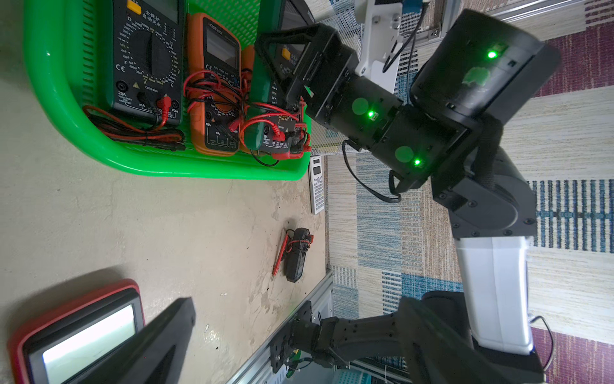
1. Looking at this photo, is the spot at pixel (392, 28) farther from the camera than the spot at pixel (166, 348)? (Y/N)
Y
2. How far off is the spot at pixel (363, 176) from whoever took this picture (centimeters)? Tell me briefly.
Estimated at 76.5 cm.
3. From where this photo was taken, how far away is the spot at pixel (107, 83) (centimeters)? Tell me briefly.
Somewhere near 20.6 cm.
4. Tell me the distance from the camera to the spot at pixel (200, 39). Report lengths in centimeters. Tell me briefly.
I'd say 27.3 cm.
